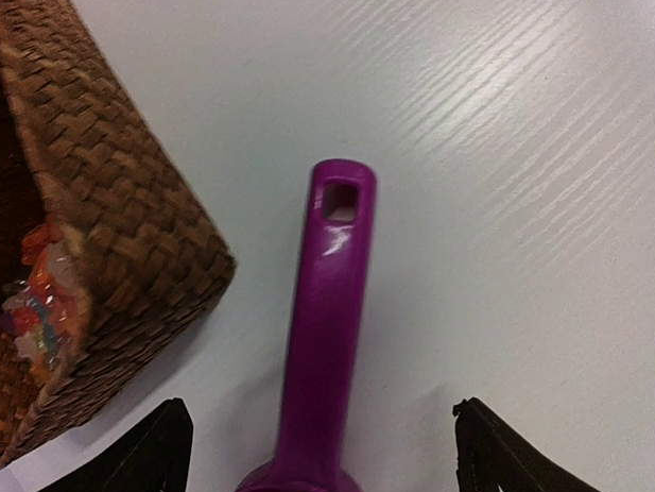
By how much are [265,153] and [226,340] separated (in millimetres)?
83

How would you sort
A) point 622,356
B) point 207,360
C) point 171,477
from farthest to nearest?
point 207,360
point 622,356
point 171,477

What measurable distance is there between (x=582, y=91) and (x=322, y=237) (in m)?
0.12

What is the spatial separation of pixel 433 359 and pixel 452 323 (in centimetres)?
1.6

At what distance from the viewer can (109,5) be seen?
15.9 centimetres

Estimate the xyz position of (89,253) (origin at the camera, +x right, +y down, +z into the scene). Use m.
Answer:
(-0.061, 0.002, 0.079)

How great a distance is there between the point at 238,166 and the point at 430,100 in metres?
0.08

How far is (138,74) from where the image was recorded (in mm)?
155

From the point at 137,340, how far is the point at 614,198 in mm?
187

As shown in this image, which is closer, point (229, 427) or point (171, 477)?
point (171, 477)

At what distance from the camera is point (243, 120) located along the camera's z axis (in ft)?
0.47

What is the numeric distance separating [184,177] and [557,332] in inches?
6.66

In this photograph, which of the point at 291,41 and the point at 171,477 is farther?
the point at 291,41

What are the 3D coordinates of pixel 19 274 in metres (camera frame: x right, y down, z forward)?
(-0.202, 0.020, 0.177)

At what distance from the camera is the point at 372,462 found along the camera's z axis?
0.14 meters

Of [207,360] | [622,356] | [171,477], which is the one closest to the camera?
[171,477]

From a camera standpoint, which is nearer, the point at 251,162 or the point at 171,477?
the point at 171,477

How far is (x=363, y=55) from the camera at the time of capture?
12.8 cm

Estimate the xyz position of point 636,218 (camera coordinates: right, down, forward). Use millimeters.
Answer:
(122, -10, 107)

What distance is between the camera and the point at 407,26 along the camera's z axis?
0.402 feet

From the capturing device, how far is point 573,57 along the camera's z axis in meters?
0.11

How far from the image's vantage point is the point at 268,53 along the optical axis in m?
0.14

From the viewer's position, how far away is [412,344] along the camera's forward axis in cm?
13.4
